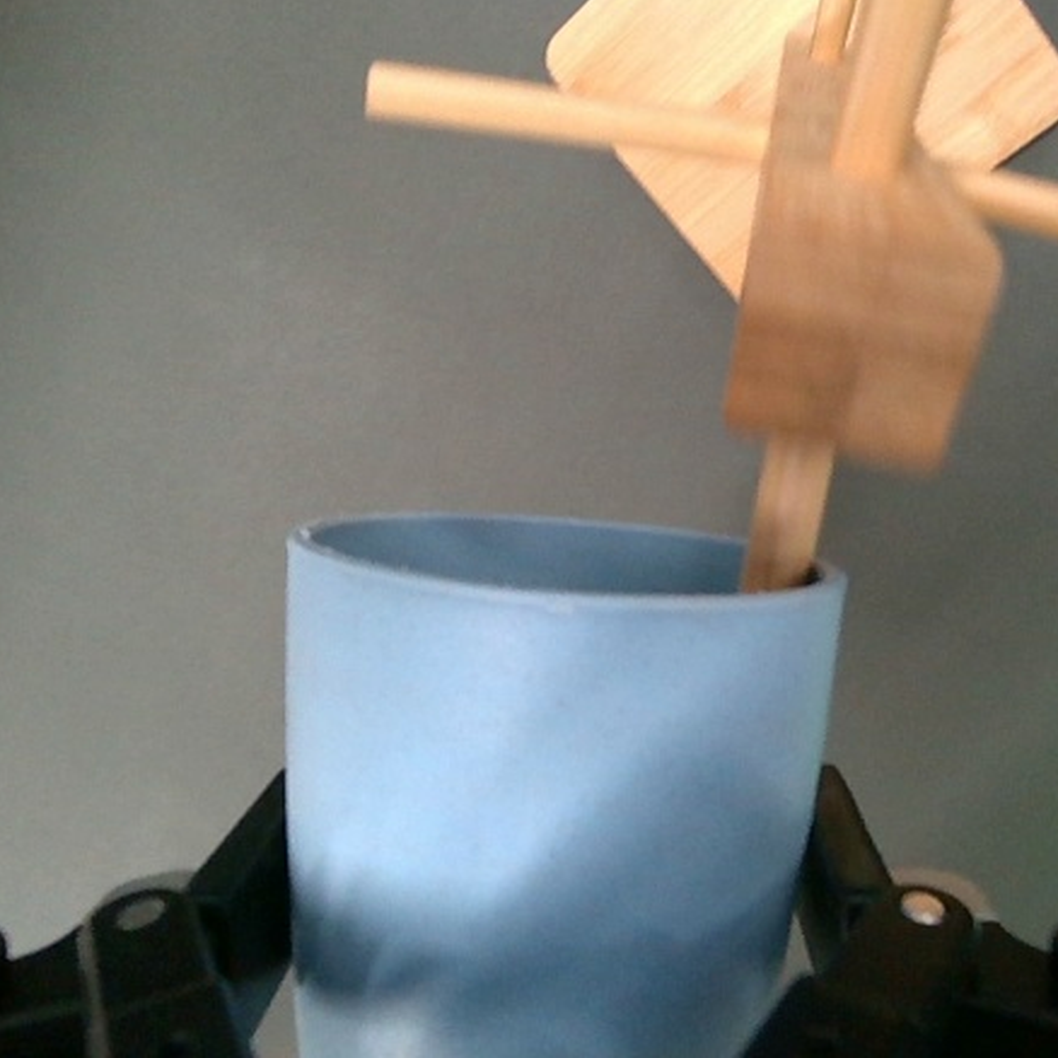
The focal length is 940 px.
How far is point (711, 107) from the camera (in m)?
0.398
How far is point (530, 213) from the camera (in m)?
0.445
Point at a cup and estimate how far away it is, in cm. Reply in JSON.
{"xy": [559, 737], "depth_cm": 10.1}
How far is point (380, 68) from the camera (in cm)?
41.1
